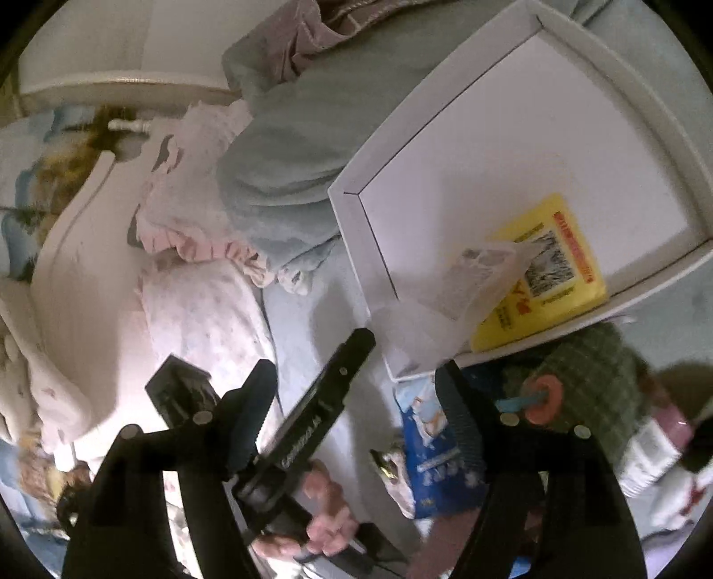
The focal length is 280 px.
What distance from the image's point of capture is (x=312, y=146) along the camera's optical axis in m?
0.233

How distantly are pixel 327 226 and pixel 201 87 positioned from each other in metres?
1.016

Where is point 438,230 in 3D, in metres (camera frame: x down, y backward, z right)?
(-0.052, -0.212, 0.069)

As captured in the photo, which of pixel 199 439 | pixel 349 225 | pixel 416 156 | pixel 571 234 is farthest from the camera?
pixel 349 225

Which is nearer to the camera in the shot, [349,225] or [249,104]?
[349,225]

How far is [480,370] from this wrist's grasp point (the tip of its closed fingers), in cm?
9.1

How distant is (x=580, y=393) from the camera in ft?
0.273

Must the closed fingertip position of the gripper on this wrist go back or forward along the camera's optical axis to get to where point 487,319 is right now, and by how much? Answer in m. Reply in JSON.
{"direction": "forward", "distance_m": 0.035}

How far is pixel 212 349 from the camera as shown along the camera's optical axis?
0.551 meters

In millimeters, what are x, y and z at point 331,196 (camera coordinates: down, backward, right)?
(-97, -262, -23)

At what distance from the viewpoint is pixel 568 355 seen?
10.2cm

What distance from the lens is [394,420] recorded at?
0.856ft

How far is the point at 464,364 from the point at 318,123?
231mm

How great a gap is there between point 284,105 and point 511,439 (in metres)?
0.312

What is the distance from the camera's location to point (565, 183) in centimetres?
12.5

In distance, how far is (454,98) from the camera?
0.174 m

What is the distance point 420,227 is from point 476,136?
0.305ft

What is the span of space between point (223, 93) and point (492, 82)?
1.110 m

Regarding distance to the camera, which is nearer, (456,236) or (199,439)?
(199,439)

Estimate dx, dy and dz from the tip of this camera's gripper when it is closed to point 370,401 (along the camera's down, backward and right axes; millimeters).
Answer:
(86, -168, 17)

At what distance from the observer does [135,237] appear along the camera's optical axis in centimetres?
59.4

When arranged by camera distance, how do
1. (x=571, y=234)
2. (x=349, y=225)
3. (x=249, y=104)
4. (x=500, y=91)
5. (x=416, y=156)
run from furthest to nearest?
(x=249, y=104), (x=349, y=225), (x=416, y=156), (x=500, y=91), (x=571, y=234)

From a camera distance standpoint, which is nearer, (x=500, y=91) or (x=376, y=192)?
(x=500, y=91)

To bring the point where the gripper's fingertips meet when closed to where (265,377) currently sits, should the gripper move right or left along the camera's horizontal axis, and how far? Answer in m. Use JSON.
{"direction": "left", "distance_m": 0.037}

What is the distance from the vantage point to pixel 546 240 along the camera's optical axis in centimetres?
13.4

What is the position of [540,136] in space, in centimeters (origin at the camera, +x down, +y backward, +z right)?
(-10.7, -13.1, 12.7)
